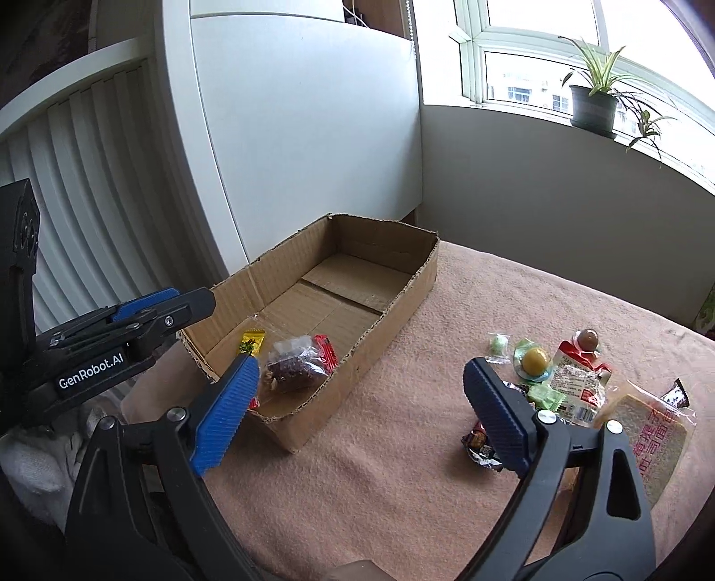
distance from the yellow ball sweet seen at 536,360 to the shallow open cardboard box seen at 405,295 = 140 millimeters
closer to camera (the spot at pixel 402,370 vs the spot at pixel 274,77) = The spot at pixel 402,370
distance from camera to the shallow open cardboard box seen at 405,295 = 229 millimeters
more remote of the yellow ball sweet seen at 536,360 and the spot at pixel 410,146 = The spot at pixel 410,146
distance the spot at pixel 153,166 to the spot at pixel 477,113 = 737 millimeters
closer to viewer the spot at pixel 153,166 vs the spot at pixel 477,113 = The spot at pixel 153,166
direct distance the spot at pixel 309,73–the spot at pixel 402,370 = 443 millimeters
